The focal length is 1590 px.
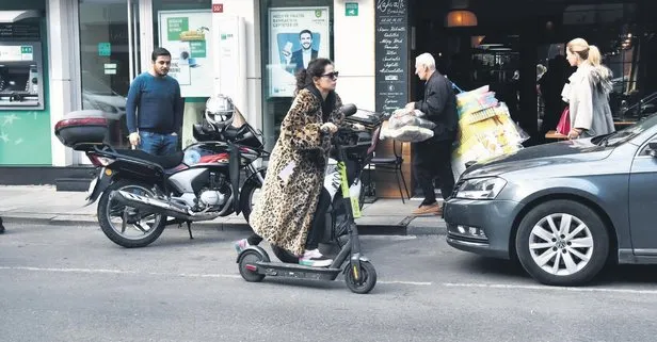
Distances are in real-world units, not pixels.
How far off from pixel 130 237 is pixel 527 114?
1049cm

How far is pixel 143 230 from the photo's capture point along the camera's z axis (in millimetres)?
16828

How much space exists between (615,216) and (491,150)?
6.09m

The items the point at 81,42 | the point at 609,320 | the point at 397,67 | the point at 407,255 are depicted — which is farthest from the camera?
the point at 81,42

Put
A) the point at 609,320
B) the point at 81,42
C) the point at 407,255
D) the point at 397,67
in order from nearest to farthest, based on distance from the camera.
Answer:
the point at 609,320
the point at 407,255
the point at 397,67
the point at 81,42

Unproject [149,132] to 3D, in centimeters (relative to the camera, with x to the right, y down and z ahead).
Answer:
(-207, -44, 1845)

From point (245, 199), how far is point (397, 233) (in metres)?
1.85

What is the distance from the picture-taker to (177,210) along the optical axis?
16.5 metres

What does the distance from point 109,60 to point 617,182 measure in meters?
13.9

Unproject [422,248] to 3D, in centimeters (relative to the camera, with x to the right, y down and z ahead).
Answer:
(97, 80, 1633)

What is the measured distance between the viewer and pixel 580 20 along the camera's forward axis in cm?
2400

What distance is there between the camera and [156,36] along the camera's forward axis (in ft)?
79.7

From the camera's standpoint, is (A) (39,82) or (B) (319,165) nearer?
(B) (319,165)

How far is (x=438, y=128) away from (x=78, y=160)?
28.6ft

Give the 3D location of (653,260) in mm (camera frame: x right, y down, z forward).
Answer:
(2550, 704, 12508)

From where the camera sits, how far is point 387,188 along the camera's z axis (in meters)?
21.7

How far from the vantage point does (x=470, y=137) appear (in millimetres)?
18766

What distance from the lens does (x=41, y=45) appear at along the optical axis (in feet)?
81.9

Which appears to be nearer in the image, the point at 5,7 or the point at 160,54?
the point at 160,54

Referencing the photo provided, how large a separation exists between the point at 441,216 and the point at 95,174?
436cm

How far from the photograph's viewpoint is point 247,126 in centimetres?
1741

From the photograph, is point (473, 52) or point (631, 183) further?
point (473, 52)

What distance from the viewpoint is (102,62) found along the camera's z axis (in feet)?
82.4
